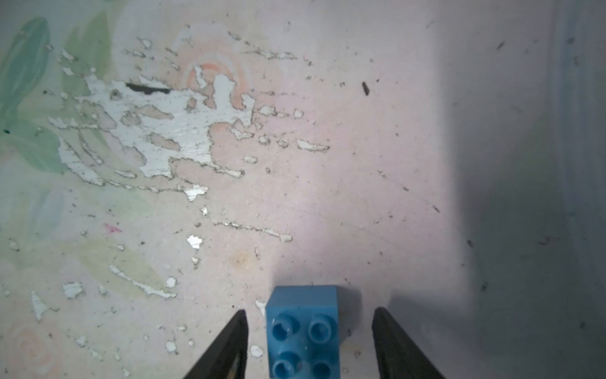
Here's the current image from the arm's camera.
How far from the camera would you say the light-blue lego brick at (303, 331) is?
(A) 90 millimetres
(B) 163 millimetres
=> (A)
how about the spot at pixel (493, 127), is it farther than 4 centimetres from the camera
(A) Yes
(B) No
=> (A)
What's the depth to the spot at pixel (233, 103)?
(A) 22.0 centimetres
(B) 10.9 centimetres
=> (B)
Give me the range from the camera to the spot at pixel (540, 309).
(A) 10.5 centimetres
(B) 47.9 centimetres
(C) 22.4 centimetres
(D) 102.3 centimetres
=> (A)
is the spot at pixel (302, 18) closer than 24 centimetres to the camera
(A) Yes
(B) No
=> (A)
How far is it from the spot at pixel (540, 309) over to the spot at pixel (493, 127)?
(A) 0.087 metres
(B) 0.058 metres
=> (A)
